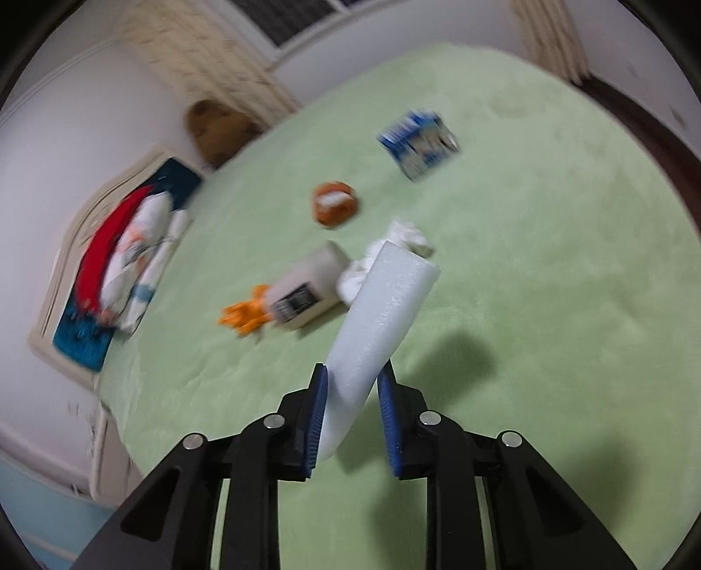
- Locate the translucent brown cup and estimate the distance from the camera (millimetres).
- no translucent brown cup in view
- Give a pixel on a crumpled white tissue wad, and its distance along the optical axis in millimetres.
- x=405, y=235, 196 millimeters
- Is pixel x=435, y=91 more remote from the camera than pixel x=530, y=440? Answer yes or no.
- yes
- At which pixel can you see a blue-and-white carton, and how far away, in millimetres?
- x=419, y=147, 253 millimeters
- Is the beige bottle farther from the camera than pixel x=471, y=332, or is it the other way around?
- the beige bottle
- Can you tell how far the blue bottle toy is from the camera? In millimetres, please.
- not in the image
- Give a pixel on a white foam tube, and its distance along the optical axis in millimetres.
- x=381, y=316, 102 millimeters
